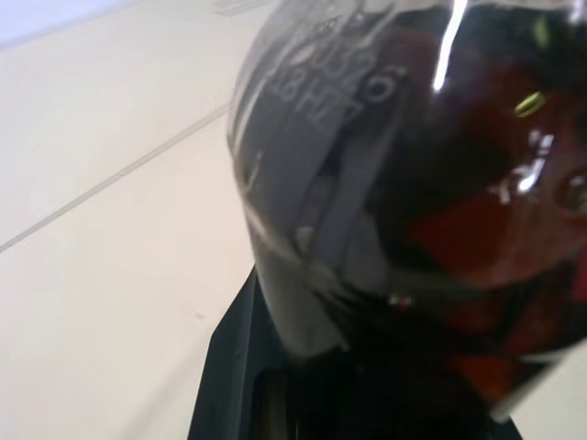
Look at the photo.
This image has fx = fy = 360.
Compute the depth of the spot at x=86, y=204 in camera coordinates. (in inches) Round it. 10 inches
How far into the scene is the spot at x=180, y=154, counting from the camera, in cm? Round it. 29 centimeters
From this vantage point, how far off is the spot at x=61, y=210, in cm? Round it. 26 centimeters
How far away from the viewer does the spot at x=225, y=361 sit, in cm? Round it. 7 centimeters
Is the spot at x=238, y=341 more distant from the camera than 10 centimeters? no
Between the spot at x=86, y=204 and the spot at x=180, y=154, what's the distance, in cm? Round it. 8 centimeters
